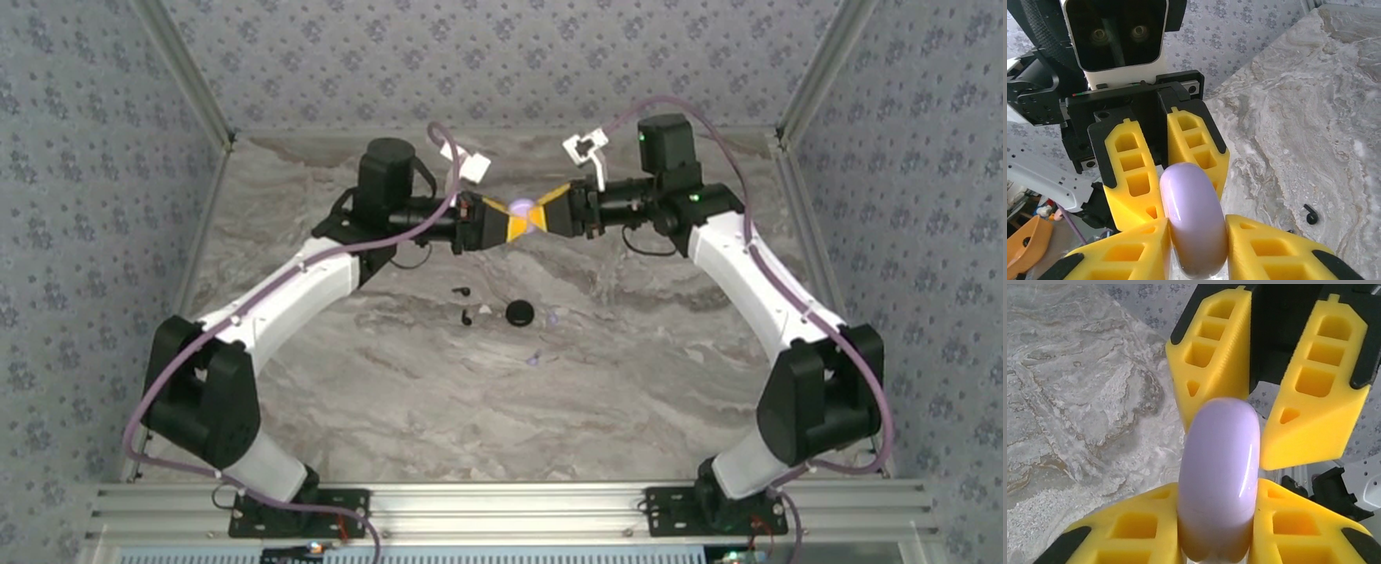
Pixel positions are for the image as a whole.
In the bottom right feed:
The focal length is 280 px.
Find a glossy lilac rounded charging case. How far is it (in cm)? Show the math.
Location: (1217, 471)
Edge pixels: (1179, 477), (1257, 482)
Size in the image = √((1257 − 1179)² + (482 − 477)²) = 78 px
Real size ≈ 1.9 cm
Distance from the camera = focal length × real size / size in the image = 280 × 1.9 / 78 = 6.8 cm
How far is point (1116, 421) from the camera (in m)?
0.428
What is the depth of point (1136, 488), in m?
0.380
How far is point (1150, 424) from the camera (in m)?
0.466
